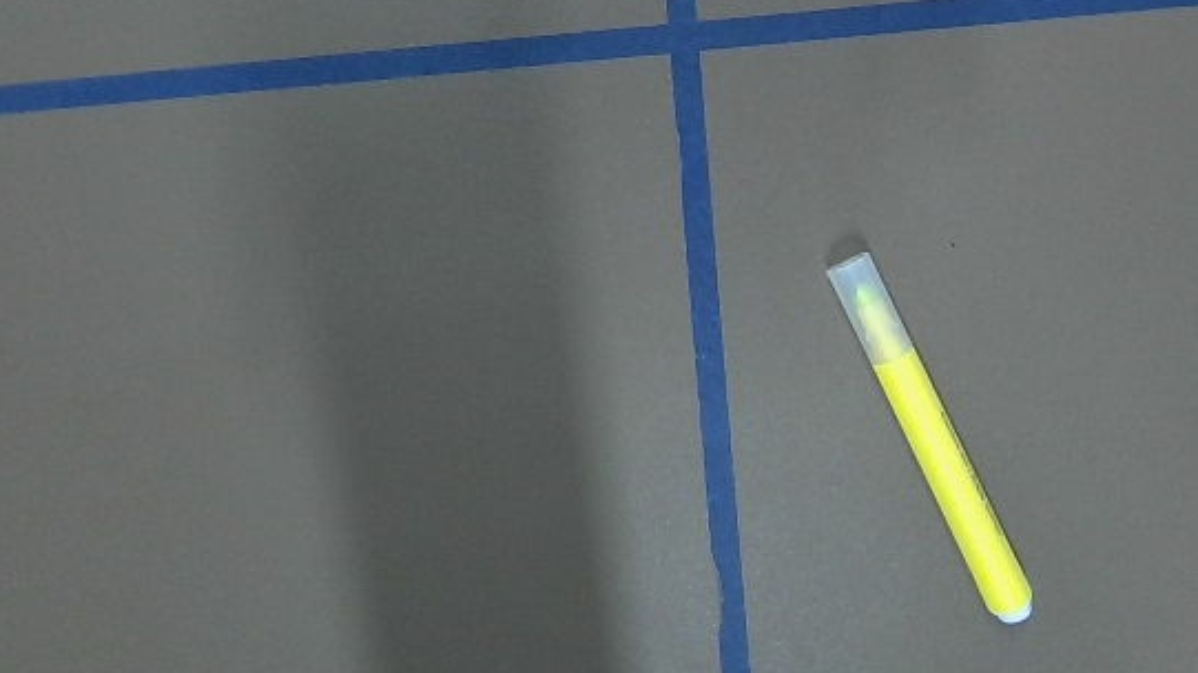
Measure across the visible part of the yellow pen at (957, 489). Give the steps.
Physical span ≈ 13.7 cm
Opposite edges: (847, 259), (1020, 621)
Span in pixels = √((1020 − 847)² + (621 − 259)²) = 401 px
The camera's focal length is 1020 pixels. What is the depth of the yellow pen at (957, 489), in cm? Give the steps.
Depth = focal length × physical span / span in pixels = 1020 × 13.7 / 401 = 34.8 cm
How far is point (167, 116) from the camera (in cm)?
35.7
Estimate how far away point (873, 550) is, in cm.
35.7
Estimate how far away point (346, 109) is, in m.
0.355
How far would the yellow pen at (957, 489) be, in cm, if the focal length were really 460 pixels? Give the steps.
Depth = focal length × physical span / span in pixels = 460 × 13.7 / 401 = 15.7 cm
